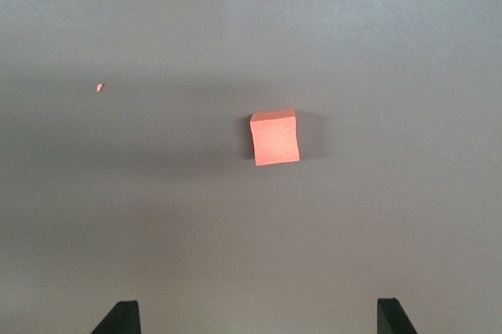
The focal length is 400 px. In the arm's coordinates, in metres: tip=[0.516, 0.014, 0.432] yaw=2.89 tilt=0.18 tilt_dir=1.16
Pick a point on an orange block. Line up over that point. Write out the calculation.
Orange block: at (275, 137)
Where the gripper would land: (282, 118)
Error right in the picture ~ -0.010 m
Error up in the picture ~ -0.025 m
Picture right, in the arm's axes = (cos(yaw), sin(yaw)) = (cos(2.89), sin(2.89)) = (-0.969, 0.249)
Picture up, in the arm's axes = (-sin(yaw), cos(yaw)) = (-0.249, -0.969)
Move = error right * picture right + error up * picture up = -0.010 * (-0.969, 0.249) + (-0.025) * (-0.249, -0.969) = (0.016, 0.022) m
New position = tip + move = (0.516, 0.014) + (0.016, 0.022) = (0.532, 0.036) m
Length of the move = sqrt(0.016**2 + 0.022**2) = 0.027 m
Already lined up (within 0.02 m)? 0.027 >= 0.02, so no
